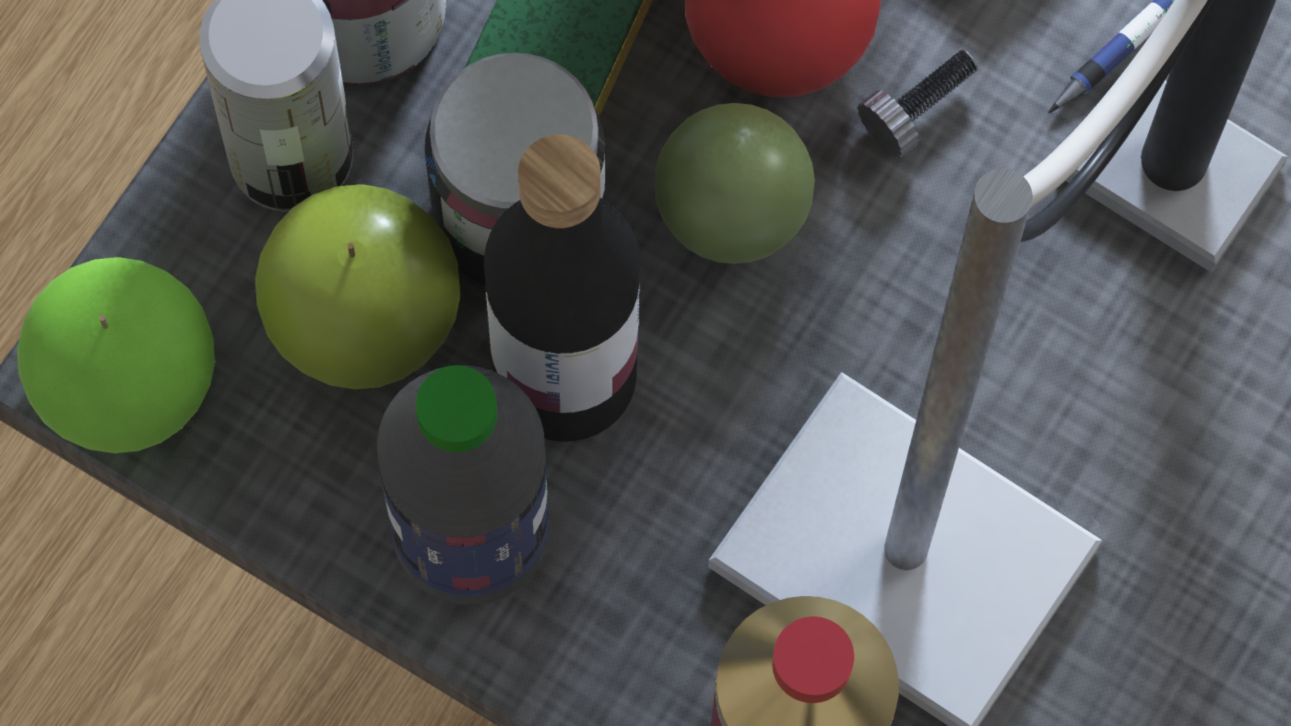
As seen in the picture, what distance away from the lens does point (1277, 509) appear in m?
1.602

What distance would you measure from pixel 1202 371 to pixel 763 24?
235mm

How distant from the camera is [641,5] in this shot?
5.396 feet

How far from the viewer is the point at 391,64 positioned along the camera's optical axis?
64.57 inches

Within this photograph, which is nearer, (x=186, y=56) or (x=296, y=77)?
(x=296, y=77)

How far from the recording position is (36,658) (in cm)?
236.9

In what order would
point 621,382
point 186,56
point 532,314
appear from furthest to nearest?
point 186,56 → point 621,382 → point 532,314

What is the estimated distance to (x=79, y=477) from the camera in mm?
2406

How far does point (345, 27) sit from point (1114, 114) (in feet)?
1.320

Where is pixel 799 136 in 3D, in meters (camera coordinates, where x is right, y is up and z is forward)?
(0.064, 0.094, 1.604)

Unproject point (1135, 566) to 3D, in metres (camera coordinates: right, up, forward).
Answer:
(0.202, -0.084, 1.594)

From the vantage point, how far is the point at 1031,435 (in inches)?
63.44

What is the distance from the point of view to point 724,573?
158.3 cm

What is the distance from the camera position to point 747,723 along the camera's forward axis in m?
1.460

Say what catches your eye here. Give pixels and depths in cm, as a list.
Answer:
- can (278,98): 151.6 cm
- ball (734,183): 157.6 cm

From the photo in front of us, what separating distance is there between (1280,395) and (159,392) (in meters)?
0.465

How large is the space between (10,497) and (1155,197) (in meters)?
0.995

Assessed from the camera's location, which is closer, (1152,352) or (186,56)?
(1152,352)
